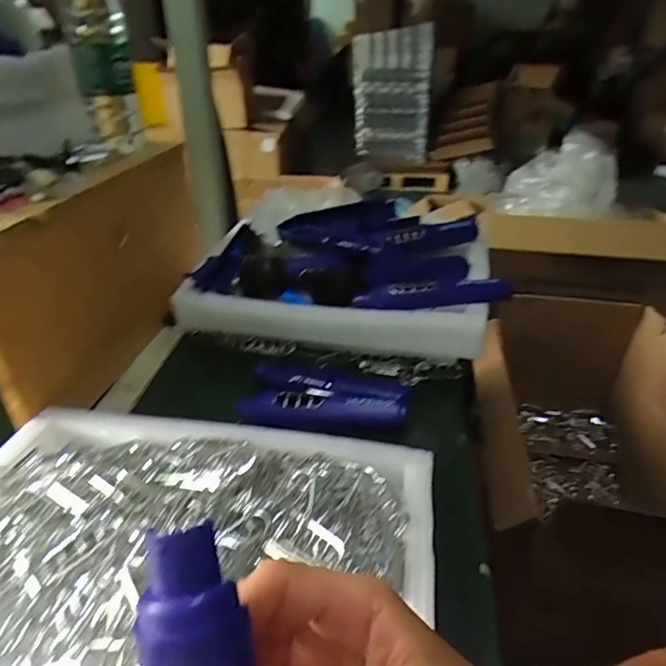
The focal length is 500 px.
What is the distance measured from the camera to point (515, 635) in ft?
2.02

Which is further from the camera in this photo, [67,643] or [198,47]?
[198,47]

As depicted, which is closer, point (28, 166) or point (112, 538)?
point (112, 538)

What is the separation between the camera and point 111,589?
0.30 metres

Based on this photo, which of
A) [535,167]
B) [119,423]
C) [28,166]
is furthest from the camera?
[535,167]

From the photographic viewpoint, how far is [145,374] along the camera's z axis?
0.59 m

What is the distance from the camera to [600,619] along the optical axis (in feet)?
1.97

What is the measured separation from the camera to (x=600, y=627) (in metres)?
0.60

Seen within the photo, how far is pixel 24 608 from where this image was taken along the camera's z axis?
0.30 m

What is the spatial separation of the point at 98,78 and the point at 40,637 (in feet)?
1.86

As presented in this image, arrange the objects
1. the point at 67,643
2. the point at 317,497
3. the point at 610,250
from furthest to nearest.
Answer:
the point at 610,250 → the point at 317,497 → the point at 67,643

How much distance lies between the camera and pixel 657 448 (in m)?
0.90

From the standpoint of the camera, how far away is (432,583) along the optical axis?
0.32 meters

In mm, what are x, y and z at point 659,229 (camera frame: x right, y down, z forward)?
(759, -240, 1163)

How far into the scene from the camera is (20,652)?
11.32 inches

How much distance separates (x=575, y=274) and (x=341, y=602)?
122.9 centimetres

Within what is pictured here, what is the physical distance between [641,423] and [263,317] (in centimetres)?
77.6

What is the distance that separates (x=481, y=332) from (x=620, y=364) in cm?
57.8

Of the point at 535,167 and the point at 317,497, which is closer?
the point at 317,497

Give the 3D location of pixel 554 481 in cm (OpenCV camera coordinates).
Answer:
(43.5, 29.1, 98.2)

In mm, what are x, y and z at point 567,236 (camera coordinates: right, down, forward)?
(532, -220, 1138)

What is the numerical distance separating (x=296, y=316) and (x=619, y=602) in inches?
20.04

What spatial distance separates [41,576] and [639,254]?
1220mm
